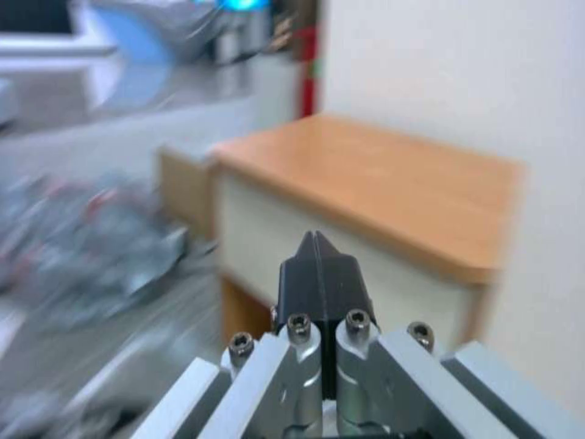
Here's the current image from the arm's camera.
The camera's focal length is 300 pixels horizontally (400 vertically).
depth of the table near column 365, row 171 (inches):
16.5
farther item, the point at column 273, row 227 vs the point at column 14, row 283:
point at column 14, row 283
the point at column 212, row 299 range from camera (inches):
35.6
